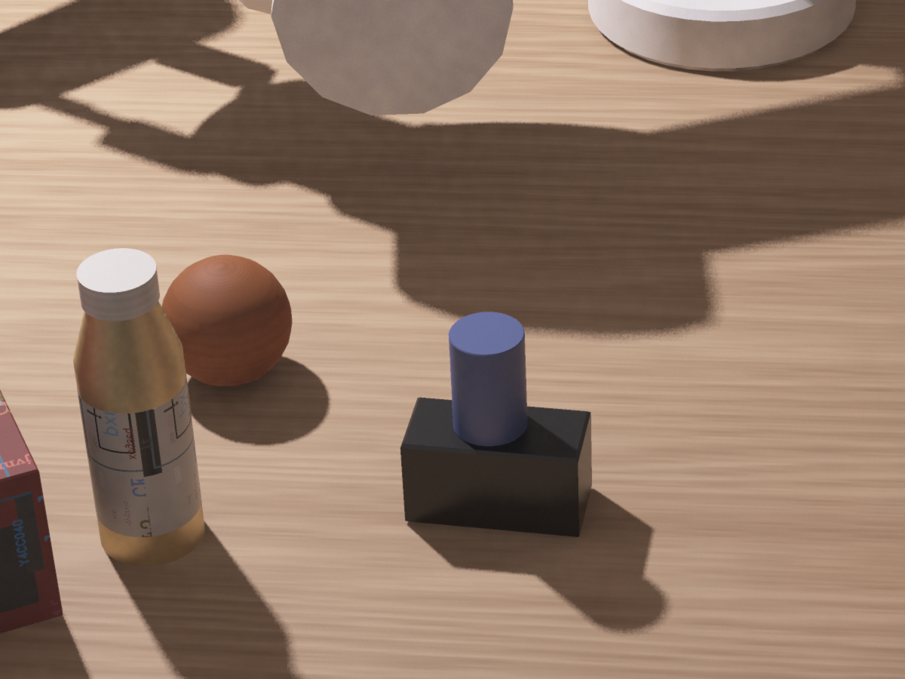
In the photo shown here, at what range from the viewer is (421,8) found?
1181mm

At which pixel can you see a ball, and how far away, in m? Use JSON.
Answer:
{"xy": [228, 319], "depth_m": 1.115}

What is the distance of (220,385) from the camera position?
1.138m

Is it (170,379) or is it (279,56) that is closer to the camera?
(170,379)

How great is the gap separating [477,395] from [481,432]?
18mm

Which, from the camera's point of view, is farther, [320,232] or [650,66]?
[650,66]

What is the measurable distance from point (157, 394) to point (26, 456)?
0.055m

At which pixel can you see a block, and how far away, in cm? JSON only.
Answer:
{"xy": [499, 476], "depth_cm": 104.6}

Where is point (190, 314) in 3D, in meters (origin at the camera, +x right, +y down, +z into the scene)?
(-0.110, -0.010, 1.118)

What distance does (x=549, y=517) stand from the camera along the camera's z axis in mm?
1053

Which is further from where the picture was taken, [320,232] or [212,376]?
[320,232]

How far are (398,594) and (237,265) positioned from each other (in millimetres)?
176

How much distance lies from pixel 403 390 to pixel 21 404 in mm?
166

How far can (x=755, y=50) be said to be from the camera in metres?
1.348

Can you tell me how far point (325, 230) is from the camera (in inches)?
49.25

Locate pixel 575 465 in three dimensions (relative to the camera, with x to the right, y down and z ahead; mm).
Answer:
(48, 49, 1036)

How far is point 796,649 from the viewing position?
99.9 cm

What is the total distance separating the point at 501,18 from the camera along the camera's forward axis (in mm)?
1185

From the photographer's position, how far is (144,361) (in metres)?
1.003
